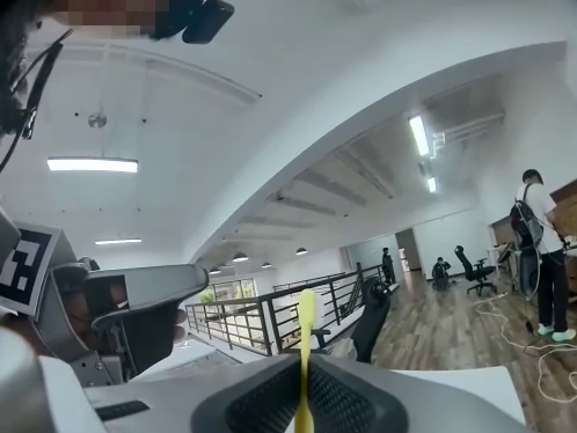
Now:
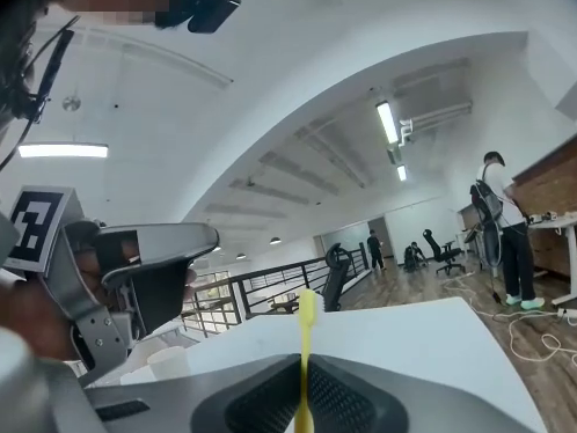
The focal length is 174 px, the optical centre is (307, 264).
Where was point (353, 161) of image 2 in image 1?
[382, 173]
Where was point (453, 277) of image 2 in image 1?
[485, 298]
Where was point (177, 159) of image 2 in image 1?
[207, 172]
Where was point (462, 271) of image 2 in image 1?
[494, 292]
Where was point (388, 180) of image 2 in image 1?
[417, 191]
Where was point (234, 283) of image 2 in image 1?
[262, 301]
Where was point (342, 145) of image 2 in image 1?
[371, 157]
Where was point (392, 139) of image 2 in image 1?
[423, 152]
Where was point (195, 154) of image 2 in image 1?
[225, 169]
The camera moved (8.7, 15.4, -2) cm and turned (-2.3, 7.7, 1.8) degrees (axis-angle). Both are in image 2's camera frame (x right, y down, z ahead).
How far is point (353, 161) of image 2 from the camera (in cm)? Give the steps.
In image 1: (382, 173)
Lens distortion: too large to triangulate
Estimated depth ≈ 396.2 cm
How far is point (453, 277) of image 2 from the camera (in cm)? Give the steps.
In image 1: (485, 298)
Lens distortion: too large to triangulate
Estimated depth ≈ 258.1 cm
